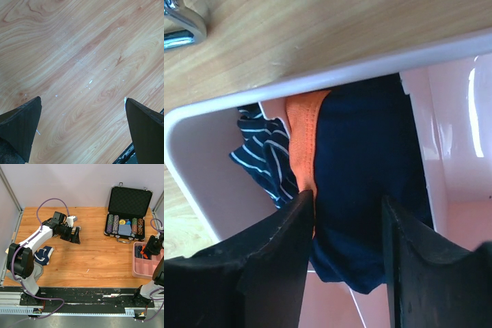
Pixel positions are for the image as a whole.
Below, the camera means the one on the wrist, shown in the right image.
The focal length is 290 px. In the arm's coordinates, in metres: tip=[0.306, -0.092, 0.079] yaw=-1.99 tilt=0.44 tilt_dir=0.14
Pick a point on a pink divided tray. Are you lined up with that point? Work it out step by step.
Pink divided tray: pixel (189, 170)
Going straight down, the gripper lands at: (346, 197)
Offset right in the picture: about -0.082 m
Offset up in the picture: about 0.012 m
Picture right, in the arm's axes = (cos(yaw), sin(yaw)) = (cos(-1.99), sin(-1.99)) = (-0.407, -0.913)
Picture up, in the arm's axes = (-sin(yaw), cos(yaw)) = (0.913, -0.407)
Move = offset right * picture right + offset up * picture up = -0.082 * (-0.407, -0.913) + 0.012 * (0.913, -0.407) = (0.044, 0.070) m
Goal = tip + move = (0.306, -0.092) + (0.044, 0.070) = (0.350, -0.022) m
Length of the move = sqrt(0.044^2 + 0.070^2) = 0.083 m
Lined up (within 0.02 m)? 0.083 >= 0.02, so no
